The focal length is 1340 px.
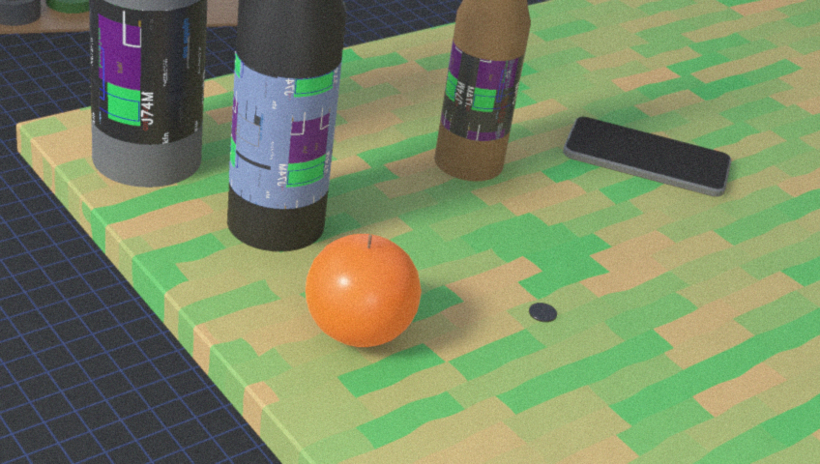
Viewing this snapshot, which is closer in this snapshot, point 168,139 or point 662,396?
point 662,396

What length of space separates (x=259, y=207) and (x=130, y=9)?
0.172m

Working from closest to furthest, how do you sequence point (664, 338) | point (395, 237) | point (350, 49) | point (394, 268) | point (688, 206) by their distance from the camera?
point (394, 268), point (664, 338), point (395, 237), point (688, 206), point (350, 49)

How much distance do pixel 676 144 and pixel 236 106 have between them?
1.431ft

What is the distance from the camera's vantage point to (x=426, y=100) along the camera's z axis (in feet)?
4.031

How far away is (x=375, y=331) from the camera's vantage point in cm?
89.7

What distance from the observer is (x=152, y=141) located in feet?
3.399

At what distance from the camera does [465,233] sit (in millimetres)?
1062

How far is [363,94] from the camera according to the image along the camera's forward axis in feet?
4.013

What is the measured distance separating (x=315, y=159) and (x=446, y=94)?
6.78 inches

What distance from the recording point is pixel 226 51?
2766 mm

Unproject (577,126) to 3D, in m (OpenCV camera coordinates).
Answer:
(0.152, -0.096, 1.207)

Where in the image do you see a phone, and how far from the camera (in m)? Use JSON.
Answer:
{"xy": [648, 156], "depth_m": 1.179}

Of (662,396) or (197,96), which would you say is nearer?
(662,396)

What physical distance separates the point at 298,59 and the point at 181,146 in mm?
178

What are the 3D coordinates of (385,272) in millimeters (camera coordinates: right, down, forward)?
(-16, 27, 894)

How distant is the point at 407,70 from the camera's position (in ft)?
4.170

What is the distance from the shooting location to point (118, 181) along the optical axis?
41.72 inches
